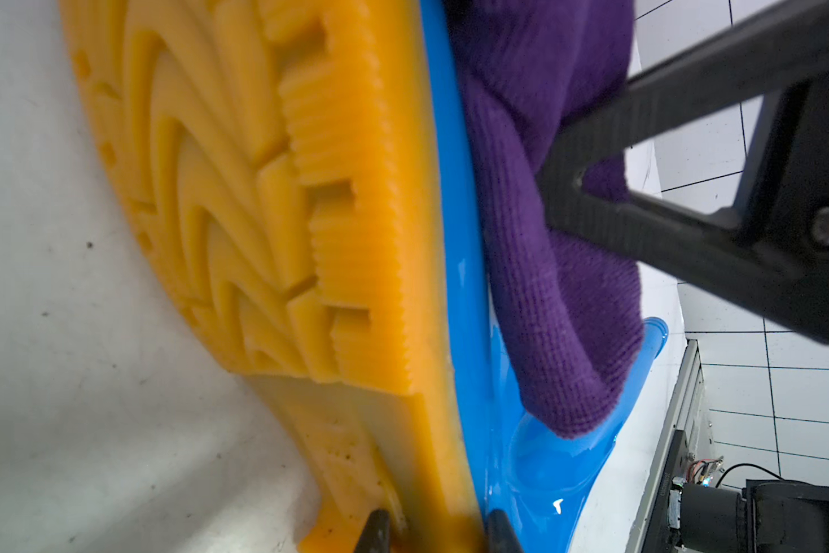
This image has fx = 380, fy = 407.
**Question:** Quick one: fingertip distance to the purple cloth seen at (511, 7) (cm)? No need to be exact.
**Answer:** About 10 cm straight-line.

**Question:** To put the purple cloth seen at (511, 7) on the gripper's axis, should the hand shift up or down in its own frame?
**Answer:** Go up.

